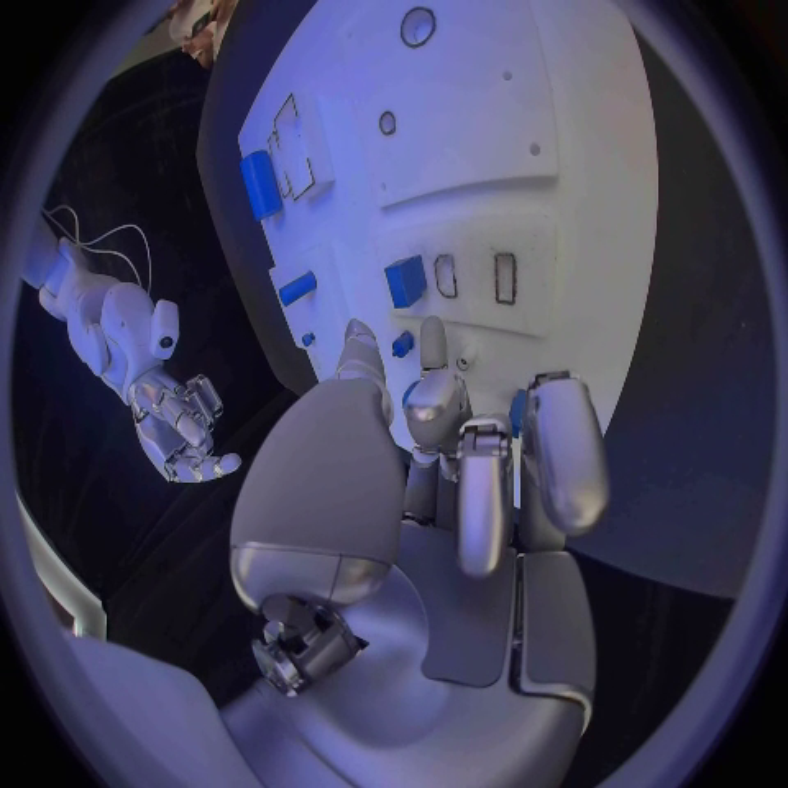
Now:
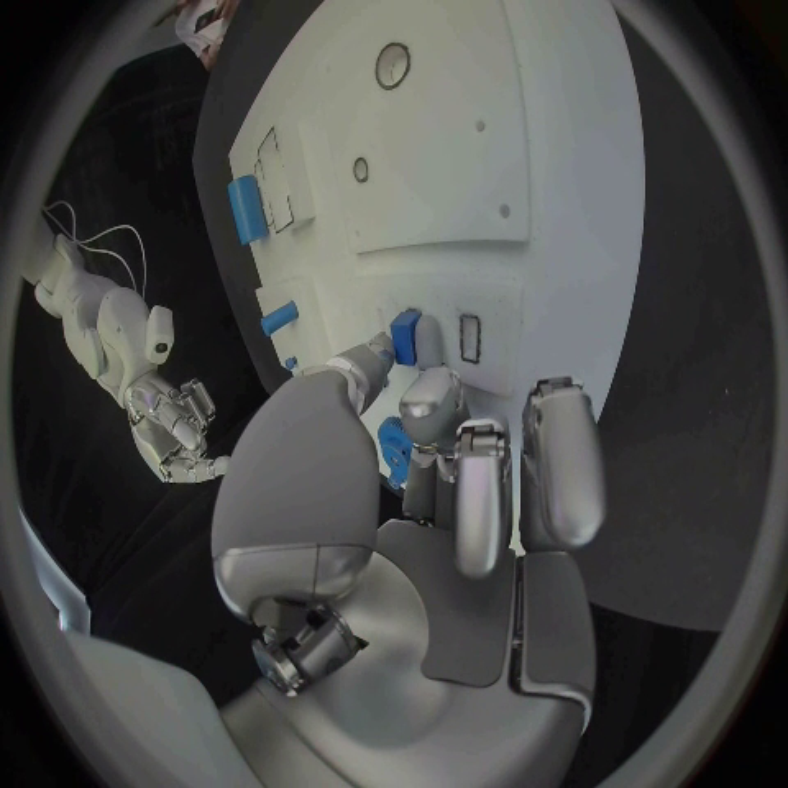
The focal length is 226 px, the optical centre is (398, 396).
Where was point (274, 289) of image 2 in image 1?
[290, 262]
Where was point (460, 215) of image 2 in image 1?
[491, 156]
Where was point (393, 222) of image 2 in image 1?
[422, 170]
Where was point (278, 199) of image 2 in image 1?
[295, 167]
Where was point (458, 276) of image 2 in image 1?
[491, 217]
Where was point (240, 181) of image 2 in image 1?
[253, 156]
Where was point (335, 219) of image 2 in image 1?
[358, 176]
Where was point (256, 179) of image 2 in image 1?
[270, 154]
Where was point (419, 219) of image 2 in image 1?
[450, 163]
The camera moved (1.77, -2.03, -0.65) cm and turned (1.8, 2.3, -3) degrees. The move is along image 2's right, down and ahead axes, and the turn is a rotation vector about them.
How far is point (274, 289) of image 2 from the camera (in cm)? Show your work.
Same point in image 1: (290, 262)
Lens distortion: too large to triangulate
Depth by eye ≈ 23.6 cm
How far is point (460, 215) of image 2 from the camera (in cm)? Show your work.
Same point in image 1: (491, 156)
Lens distortion: too large to triangulate
Depth by eye ≈ 9.2 cm
